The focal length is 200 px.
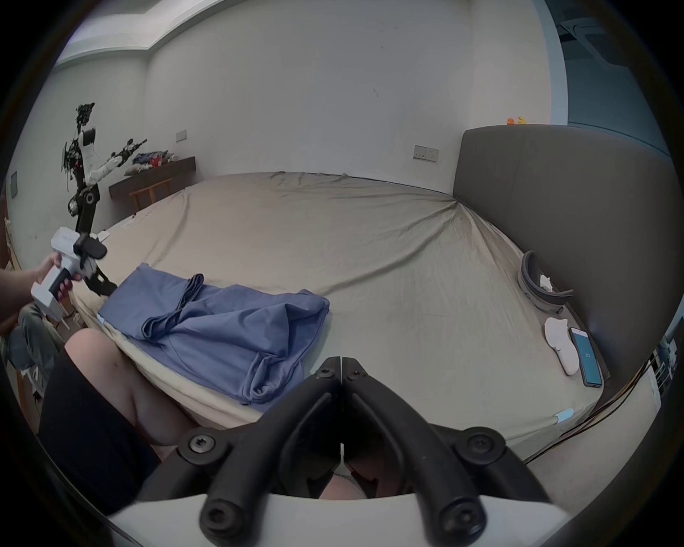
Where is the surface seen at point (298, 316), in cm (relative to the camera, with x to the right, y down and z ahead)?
(-5.5, 5.3, 24.5)

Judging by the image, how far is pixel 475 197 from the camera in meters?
0.903

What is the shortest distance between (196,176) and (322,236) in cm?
187.8

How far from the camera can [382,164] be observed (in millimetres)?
1271

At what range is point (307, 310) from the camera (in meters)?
0.249

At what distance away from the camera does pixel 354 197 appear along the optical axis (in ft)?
2.809

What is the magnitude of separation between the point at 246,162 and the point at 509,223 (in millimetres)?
1786

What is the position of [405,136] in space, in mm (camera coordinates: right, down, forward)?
(431, -931, 1126)

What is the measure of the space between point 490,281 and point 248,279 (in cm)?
52.2

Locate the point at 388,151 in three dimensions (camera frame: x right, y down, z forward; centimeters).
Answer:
(32.1, -84.6, 120.8)

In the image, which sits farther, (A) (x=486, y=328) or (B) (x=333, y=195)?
(B) (x=333, y=195)

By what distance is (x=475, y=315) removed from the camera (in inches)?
12.04

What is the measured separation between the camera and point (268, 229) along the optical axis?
0.533m

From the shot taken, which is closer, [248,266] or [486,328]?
[486,328]

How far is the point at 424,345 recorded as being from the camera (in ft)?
0.849

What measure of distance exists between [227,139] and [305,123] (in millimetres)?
703

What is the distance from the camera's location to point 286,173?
134.1 cm

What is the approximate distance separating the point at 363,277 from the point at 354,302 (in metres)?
0.071

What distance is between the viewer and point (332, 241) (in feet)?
1.607

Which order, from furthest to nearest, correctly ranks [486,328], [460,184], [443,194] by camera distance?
[443,194]
[460,184]
[486,328]

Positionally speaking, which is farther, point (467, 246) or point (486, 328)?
point (467, 246)

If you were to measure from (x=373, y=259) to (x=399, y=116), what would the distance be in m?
1.234

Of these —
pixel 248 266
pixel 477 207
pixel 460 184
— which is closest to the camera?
pixel 248 266
